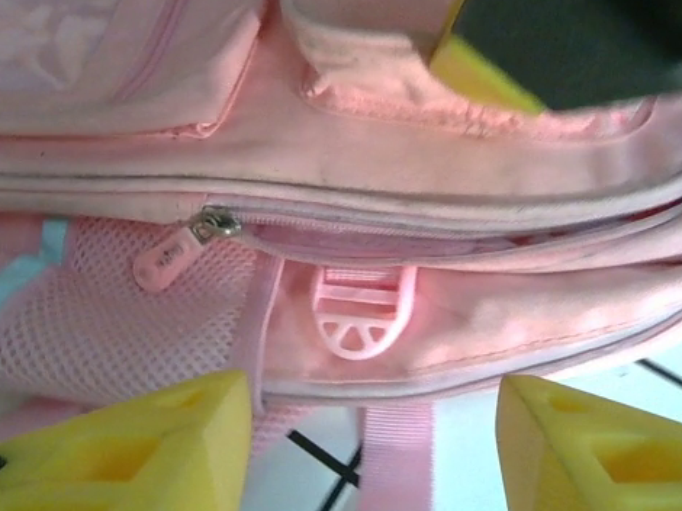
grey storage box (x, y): Not in view
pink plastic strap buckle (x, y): [360, 309]
